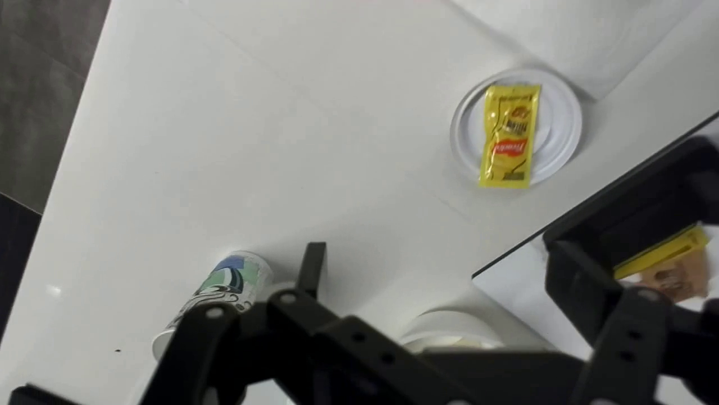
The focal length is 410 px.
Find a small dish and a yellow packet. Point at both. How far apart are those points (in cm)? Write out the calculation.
Small dish: at (553, 146), depth ~ 31.7 cm
Yellow packet: at (510, 135), depth ~ 31.3 cm
Offset across the image ~ 3.5 cm
Depth offset = 31.7 - 31.3 = 0.4 cm
Distance = sqrt(offset across the image**2 + depth offset**2) = sqrt(3.5**2 + 0.4**2) = 3.5 cm
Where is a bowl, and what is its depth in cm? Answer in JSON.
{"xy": [449, 321], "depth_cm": 40.5}
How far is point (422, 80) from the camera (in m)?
0.308
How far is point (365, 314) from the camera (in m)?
0.466
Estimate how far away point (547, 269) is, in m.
0.161
